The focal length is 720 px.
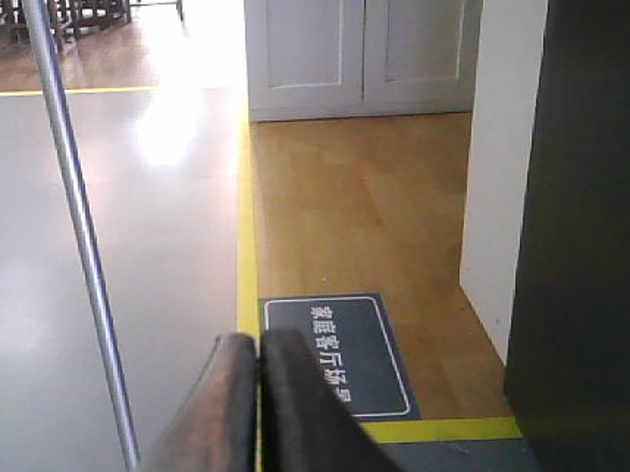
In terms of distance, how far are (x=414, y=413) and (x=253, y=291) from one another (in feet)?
1.874

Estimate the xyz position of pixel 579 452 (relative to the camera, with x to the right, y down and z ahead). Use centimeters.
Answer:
(39.6, 32.3, 116.7)

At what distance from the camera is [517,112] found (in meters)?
1.420

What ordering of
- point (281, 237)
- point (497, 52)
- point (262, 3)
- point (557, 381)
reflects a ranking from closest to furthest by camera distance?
point (557, 381), point (497, 52), point (281, 237), point (262, 3)

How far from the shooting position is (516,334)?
1412 mm

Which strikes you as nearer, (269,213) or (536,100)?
(536,100)

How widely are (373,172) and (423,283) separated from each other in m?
0.719

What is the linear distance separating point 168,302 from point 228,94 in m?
1.739

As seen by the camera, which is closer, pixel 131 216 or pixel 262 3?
pixel 131 216

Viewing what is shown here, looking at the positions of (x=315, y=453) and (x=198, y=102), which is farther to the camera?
(x=198, y=102)

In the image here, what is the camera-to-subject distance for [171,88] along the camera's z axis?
3.519 meters

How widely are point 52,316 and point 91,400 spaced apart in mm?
365

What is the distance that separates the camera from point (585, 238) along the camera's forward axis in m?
1.081

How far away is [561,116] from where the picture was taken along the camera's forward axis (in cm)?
113.0

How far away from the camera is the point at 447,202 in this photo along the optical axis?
2325mm

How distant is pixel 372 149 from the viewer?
8.993 feet

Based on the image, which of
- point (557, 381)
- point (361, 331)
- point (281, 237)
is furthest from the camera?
point (281, 237)

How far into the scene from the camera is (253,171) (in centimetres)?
258.5

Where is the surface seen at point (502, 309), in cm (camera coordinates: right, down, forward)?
(39.7, 15.4, 160.3)

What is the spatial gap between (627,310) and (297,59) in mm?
2186

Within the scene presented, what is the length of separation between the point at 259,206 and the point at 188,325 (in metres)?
0.655

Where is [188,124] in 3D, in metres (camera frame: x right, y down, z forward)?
(-0.539, -0.477, 3.046)

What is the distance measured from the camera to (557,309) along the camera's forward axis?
3.950 ft
